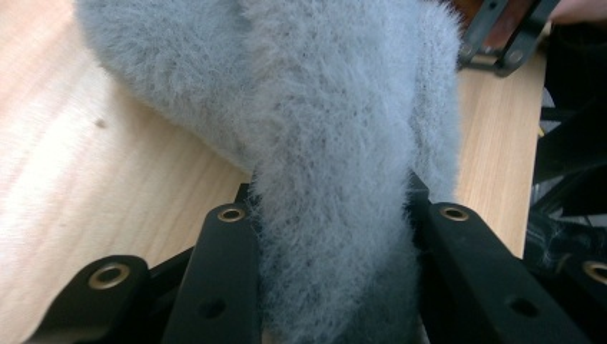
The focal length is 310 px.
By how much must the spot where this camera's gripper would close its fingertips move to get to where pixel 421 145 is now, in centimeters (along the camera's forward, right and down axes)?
(-0.9, 2.9, -1.1)

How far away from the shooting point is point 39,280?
0.106 meters

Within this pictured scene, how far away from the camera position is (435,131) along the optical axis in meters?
0.103

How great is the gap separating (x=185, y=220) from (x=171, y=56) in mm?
66

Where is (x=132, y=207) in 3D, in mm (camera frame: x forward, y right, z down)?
(123, -68, 14)

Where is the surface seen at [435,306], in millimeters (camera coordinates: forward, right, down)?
(68, 29, 29)

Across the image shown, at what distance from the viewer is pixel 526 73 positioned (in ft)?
0.866

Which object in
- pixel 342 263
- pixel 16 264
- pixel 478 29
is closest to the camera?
pixel 342 263

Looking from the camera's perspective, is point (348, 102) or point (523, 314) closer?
point (523, 314)

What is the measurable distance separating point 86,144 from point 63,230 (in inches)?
1.34

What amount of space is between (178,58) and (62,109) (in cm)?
6.6

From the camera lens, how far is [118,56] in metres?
0.097

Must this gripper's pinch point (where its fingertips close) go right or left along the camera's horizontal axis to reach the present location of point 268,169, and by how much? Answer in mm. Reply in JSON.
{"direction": "left", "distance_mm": 19}

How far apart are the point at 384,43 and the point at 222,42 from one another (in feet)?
0.160

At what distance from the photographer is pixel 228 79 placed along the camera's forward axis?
9.4cm

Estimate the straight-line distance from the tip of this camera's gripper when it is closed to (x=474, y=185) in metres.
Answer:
0.135

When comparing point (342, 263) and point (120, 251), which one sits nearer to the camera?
point (342, 263)

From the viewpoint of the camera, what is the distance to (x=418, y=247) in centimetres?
7.8

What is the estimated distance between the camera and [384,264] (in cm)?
7.4

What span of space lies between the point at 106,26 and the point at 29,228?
0.247ft

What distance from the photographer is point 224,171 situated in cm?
14.0

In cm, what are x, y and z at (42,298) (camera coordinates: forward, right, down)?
(10.5, -8.9, 4.3)

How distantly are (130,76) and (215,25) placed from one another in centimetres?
3.1

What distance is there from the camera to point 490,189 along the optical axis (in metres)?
0.206

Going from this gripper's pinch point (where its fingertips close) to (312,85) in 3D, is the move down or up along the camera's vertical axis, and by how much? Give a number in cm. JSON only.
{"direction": "up", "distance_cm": 2.4}

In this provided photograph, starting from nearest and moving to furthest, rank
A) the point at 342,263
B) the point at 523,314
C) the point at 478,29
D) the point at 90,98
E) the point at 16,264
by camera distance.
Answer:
the point at 523,314, the point at 342,263, the point at 16,264, the point at 90,98, the point at 478,29

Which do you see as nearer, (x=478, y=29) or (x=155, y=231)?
(x=155, y=231)
